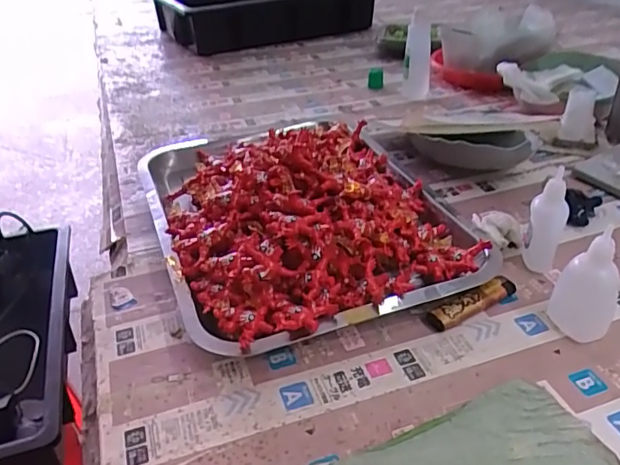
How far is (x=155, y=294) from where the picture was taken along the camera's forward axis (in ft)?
1.514

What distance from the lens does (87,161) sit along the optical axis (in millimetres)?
2438

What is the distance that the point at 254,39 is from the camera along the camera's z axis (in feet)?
3.950

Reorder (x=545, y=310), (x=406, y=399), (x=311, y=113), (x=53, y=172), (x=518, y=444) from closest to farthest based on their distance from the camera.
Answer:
(x=518, y=444) < (x=406, y=399) < (x=545, y=310) < (x=311, y=113) < (x=53, y=172)

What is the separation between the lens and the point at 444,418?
0.349 metres

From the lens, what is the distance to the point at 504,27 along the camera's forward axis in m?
0.839

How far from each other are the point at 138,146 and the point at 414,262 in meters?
0.438

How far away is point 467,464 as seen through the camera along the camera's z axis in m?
0.324

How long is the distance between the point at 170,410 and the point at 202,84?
668 mm

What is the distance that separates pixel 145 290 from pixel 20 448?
242mm

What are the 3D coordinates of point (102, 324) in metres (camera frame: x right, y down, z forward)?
(-0.165, 0.073, 0.434)

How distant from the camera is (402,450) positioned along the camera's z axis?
13.09 inches

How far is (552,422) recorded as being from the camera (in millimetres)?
347

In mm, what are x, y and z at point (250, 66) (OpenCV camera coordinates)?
(-107, -300, 991)

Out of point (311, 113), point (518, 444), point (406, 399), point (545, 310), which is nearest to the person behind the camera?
point (518, 444)

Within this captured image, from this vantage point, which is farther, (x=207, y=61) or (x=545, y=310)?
(x=207, y=61)

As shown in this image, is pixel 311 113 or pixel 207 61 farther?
pixel 207 61

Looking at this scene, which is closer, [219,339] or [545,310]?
[219,339]

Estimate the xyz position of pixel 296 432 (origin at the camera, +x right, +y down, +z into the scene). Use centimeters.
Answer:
(-0.8, 12.7, 34.9)

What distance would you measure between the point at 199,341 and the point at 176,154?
316 millimetres

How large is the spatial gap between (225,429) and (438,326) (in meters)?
0.173

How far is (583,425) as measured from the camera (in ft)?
1.131

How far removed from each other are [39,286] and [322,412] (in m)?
0.552
